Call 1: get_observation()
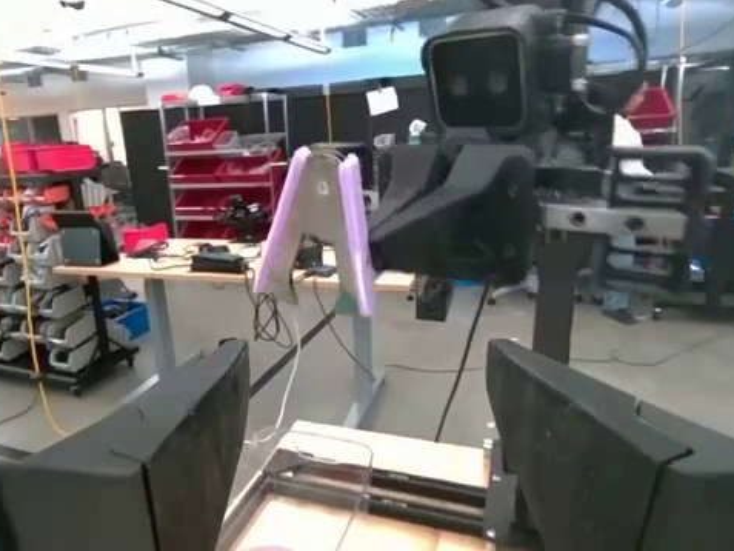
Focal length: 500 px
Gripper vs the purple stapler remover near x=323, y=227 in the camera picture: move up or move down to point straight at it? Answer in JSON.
{"result": "up"}

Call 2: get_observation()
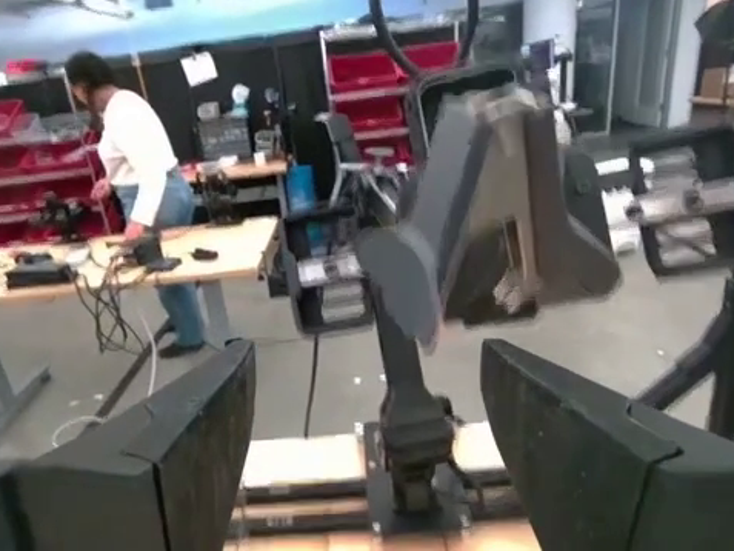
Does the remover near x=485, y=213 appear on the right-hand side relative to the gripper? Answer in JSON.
{"result": true}

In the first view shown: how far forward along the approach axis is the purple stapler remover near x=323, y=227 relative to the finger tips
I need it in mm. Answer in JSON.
{"result_mm": 55}

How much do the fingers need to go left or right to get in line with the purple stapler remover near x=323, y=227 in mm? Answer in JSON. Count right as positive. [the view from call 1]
{"right_mm": -11}

